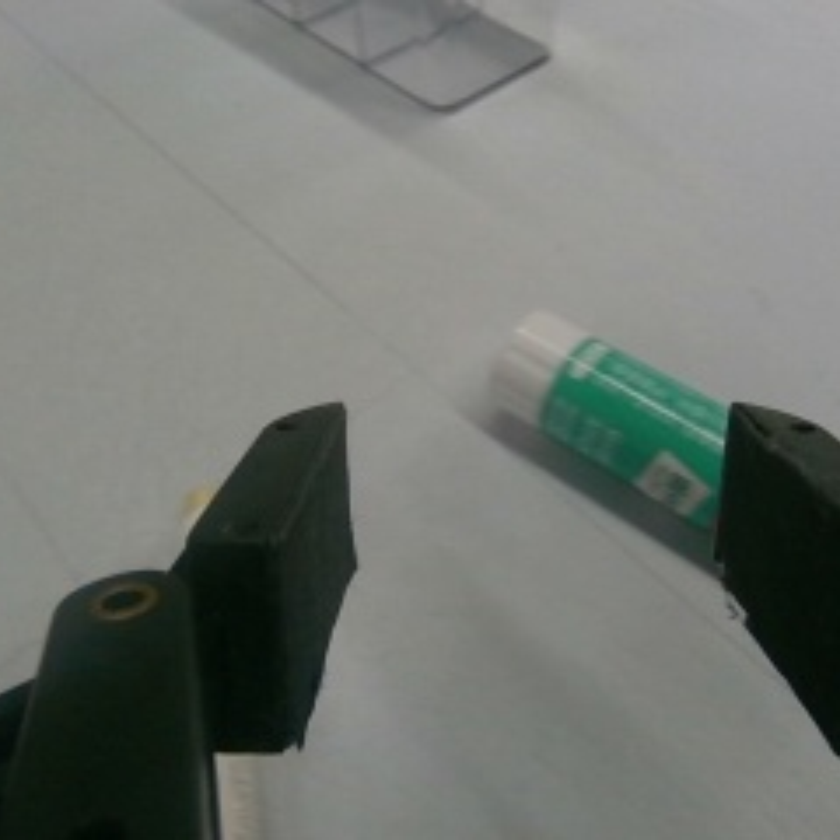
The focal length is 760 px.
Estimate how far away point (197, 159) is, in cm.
25.0
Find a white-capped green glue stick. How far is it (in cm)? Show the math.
Location: (642, 425)
Opposite edges: (594, 459), (650, 366)
Apparent span = sqrt((650 - 594)^2 + (459 - 366)^2) = 109 px
Real span ≈ 2.3 cm
Depth = focal length * real span / apparent span = 760 * 2.3 / 109 = 16.0 cm
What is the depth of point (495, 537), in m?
0.170
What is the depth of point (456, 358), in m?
0.200
